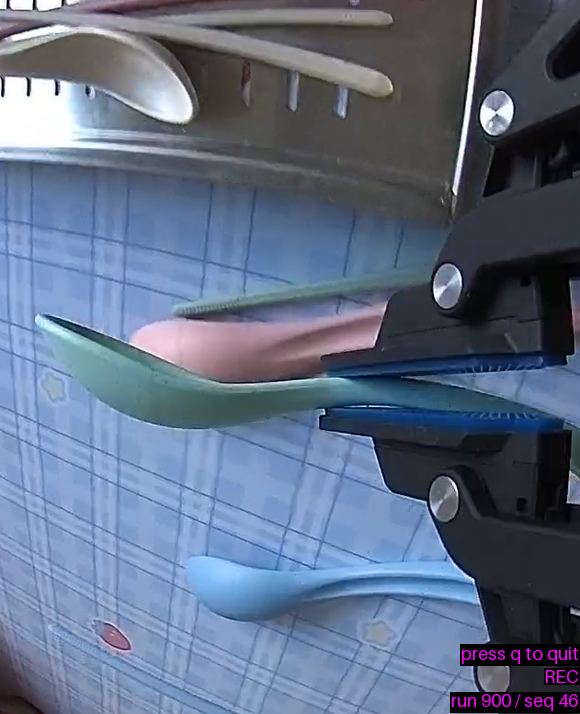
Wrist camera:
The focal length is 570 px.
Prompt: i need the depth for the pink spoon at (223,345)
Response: 7.5 inches

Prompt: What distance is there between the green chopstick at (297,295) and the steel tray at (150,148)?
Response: 2.7 inches

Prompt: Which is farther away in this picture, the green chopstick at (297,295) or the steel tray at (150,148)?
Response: the green chopstick

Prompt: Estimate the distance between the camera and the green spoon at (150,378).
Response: 4.6 inches

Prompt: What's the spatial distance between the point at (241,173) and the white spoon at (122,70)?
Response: 2.6 inches

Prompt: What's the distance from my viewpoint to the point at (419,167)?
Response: 6.4 inches

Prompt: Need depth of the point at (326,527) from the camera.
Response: 8.8 inches

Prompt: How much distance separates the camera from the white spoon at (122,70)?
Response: 6.5 inches

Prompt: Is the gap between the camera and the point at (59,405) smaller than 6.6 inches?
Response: no

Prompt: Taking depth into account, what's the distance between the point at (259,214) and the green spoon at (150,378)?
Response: 3.5 inches

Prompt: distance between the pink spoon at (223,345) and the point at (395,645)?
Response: 6.3 inches

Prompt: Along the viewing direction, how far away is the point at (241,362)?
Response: 7.5 inches

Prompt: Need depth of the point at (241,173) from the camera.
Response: 5.6 inches

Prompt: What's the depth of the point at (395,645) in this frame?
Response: 9.2 inches

